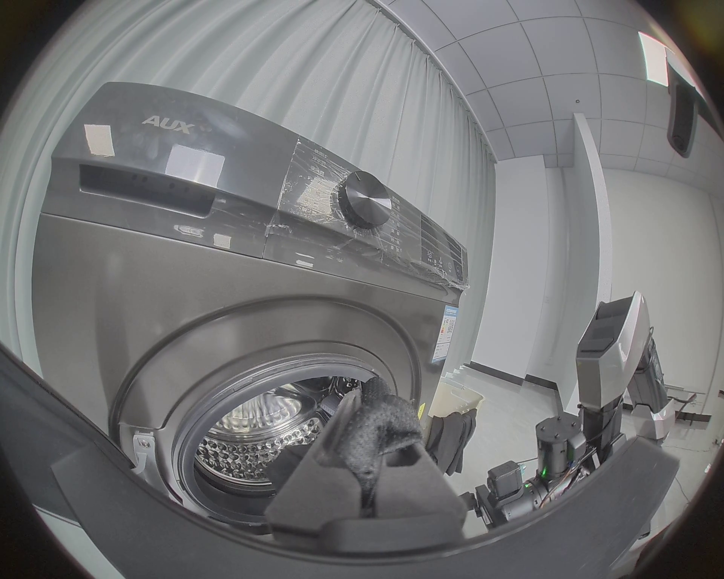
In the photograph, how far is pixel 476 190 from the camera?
5.482 ft

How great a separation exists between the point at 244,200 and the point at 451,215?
5.058ft

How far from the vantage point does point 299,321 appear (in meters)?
0.185

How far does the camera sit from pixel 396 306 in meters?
0.253

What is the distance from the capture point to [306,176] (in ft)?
0.508

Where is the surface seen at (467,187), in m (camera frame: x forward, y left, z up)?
(1.514, -0.952, 0.928)

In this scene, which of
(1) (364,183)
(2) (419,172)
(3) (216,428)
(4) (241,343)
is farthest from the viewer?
(2) (419,172)

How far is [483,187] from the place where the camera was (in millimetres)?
1814

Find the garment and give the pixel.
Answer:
(380,421)

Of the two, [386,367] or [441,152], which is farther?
[441,152]

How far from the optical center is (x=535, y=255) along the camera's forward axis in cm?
176.5

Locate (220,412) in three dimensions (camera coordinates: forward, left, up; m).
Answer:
(0.136, 0.130, -0.113)

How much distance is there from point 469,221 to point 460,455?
173.2 cm

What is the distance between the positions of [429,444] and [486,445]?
678 millimetres

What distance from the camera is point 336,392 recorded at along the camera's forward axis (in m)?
0.579

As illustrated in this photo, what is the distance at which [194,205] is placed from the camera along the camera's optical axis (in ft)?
0.353

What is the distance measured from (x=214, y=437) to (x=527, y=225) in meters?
2.991

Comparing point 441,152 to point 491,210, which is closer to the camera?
point 441,152
